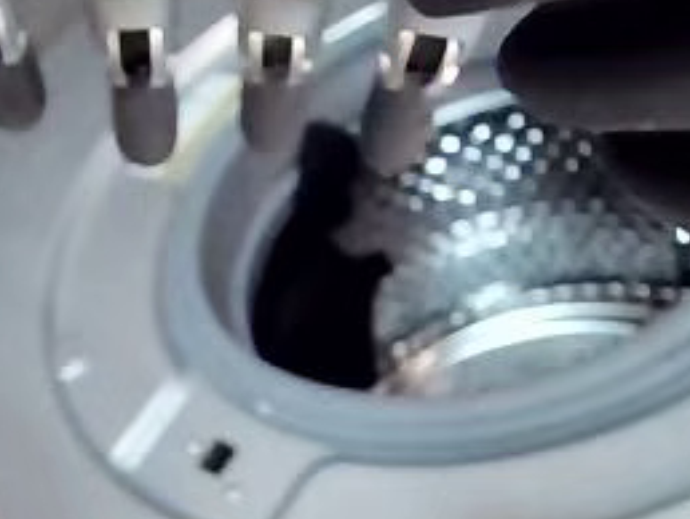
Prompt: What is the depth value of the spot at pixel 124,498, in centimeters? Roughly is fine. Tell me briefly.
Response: From where the picture was taken, the spot at pixel 124,498 is about 35 centimeters away.

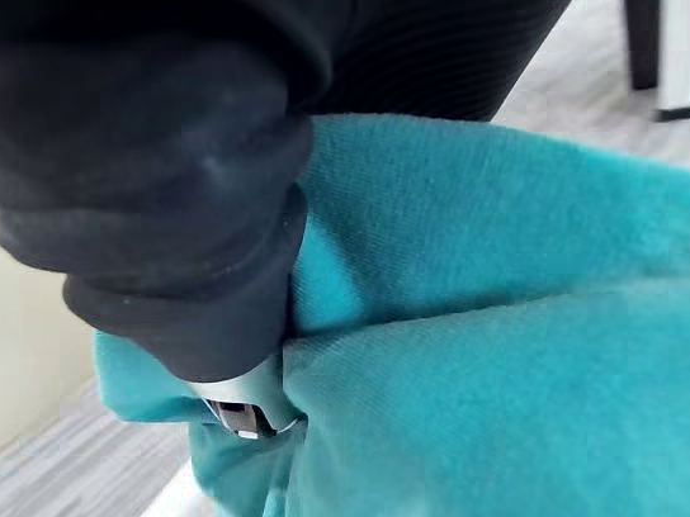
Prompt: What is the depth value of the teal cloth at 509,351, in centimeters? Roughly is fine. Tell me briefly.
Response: From where the picture was taken, the teal cloth at 509,351 is about 7 centimeters away.

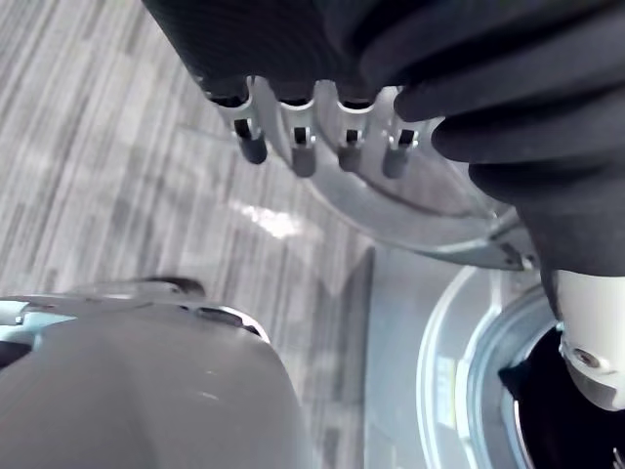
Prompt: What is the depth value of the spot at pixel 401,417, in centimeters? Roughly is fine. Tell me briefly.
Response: From where the picture was taken, the spot at pixel 401,417 is about 51 centimeters away.

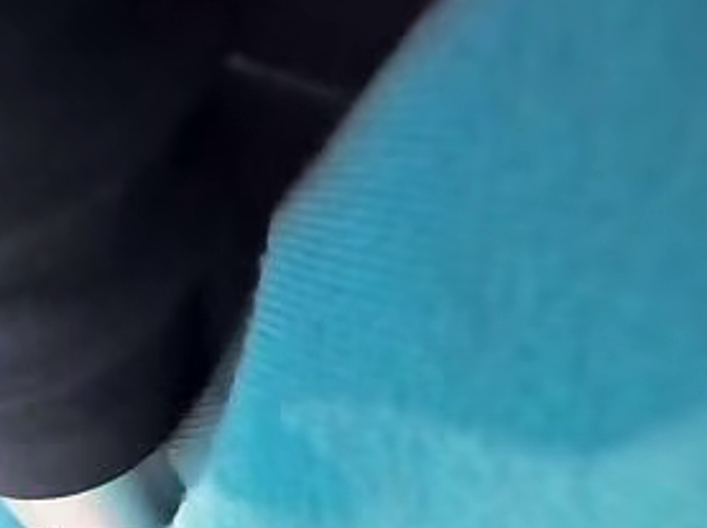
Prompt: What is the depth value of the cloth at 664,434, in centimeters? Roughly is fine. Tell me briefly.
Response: From where the picture was taken, the cloth at 664,434 is about 6 centimeters away.

